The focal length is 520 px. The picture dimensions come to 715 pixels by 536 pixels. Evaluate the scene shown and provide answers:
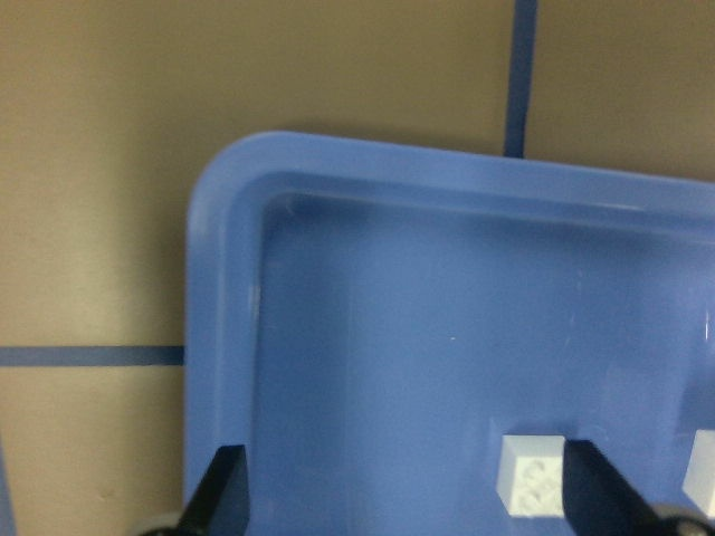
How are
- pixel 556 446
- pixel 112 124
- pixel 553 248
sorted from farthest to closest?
pixel 556 446, pixel 553 248, pixel 112 124

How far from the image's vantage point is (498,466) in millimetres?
293

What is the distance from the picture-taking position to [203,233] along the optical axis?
0.736 feet

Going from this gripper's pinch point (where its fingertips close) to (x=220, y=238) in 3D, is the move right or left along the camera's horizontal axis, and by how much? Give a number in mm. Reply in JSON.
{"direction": "left", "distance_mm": 73}

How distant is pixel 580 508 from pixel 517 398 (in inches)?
6.02

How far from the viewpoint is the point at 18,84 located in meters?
0.230

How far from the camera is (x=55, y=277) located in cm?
25.2

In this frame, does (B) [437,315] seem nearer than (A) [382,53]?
No

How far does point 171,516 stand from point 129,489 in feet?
0.090

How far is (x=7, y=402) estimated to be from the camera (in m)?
0.265

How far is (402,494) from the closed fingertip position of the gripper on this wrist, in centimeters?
14.9

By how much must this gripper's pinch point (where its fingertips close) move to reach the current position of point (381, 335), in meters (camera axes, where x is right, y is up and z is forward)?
(-0.002, 0.024, 0.107)

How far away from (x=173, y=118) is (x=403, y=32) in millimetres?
113

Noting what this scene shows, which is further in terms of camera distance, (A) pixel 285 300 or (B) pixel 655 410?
(B) pixel 655 410

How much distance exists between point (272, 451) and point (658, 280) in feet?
0.733

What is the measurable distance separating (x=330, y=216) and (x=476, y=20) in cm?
11.2

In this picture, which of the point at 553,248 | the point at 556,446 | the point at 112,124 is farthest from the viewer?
the point at 556,446

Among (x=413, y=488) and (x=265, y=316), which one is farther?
(x=413, y=488)

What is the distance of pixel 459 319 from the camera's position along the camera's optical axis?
0.269 metres

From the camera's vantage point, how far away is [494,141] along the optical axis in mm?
251

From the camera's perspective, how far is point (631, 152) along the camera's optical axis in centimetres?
25.6

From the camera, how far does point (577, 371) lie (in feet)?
0.926

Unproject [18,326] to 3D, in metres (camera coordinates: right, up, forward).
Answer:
(-0.170, -0.028, 0.256)

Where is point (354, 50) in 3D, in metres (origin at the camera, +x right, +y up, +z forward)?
(-0.003, 0.100, 0.237)

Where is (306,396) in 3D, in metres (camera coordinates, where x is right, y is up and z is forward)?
(-0.028, -0.066, 0.270)

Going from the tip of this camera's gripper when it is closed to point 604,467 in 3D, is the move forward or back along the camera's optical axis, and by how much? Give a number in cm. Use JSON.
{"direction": "back", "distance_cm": 3.3}

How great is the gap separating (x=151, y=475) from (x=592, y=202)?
264 millimetres
